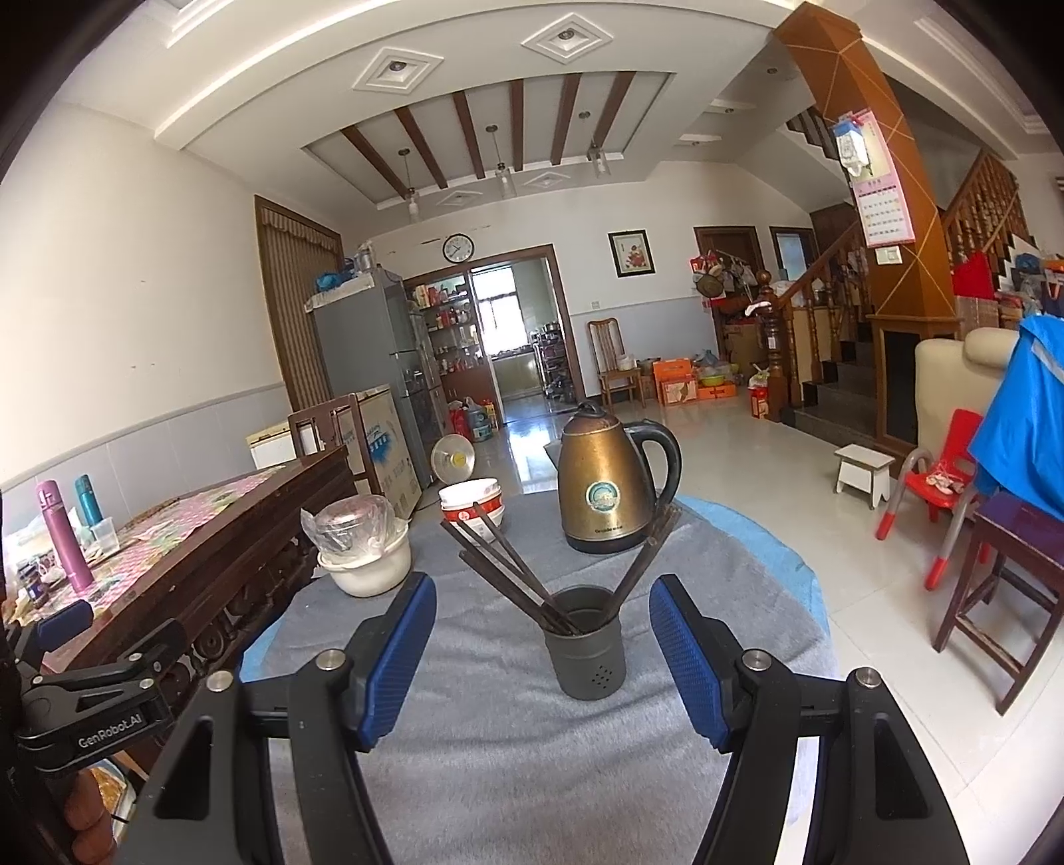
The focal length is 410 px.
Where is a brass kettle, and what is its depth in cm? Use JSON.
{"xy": [607, 497], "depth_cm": 62.6}
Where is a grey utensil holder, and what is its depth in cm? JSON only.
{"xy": [589, 662], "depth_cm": 35.7}
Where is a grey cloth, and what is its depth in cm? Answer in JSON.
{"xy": [493, 767], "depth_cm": 31.3}
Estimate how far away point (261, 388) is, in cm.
206.5
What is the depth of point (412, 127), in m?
2.099
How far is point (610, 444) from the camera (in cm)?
62.5
